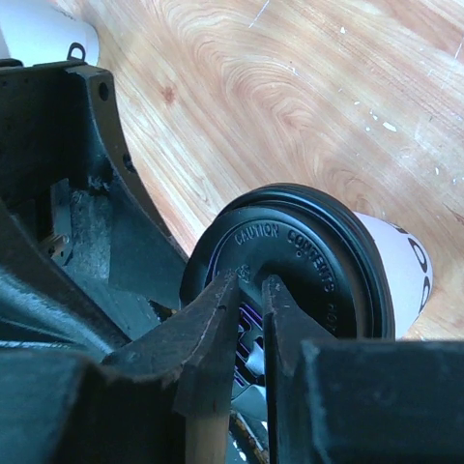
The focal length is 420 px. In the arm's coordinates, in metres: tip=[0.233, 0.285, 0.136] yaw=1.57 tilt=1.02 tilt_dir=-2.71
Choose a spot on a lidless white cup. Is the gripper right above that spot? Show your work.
Lidless white cup: pixel (21, 29)
Spot straight below the gripper: (253, 279)
Offset right in the picture ≈ -0.276 m
Offset up in the picture ≈ 0.190 m
Picture right, in the arm's axes = (cos(yaw), sin(yaw)) = (cos(1.57), sin(1.57)) = (0.001, 1.000)
Picture up, in the arm's axes = (-sin(yaw), cos(yaw)) = (-1.000, 0.001)
Move = offset right × picture right + offset up × picture up = -0.276 × (0.001, 1.000) + 0.190 × (-1.000, 0.001) = (-0.190, -0.276) m
Target = tip + move = (0.233, 0.285) + (-0.190, -0.276) = (0.043, 0.009) m
Length of the move = √((-0.190)² + (-0.276)²) = 0.335 m
Lined up (within 0.02 m)? 0.335 ≥ 0.02, so no
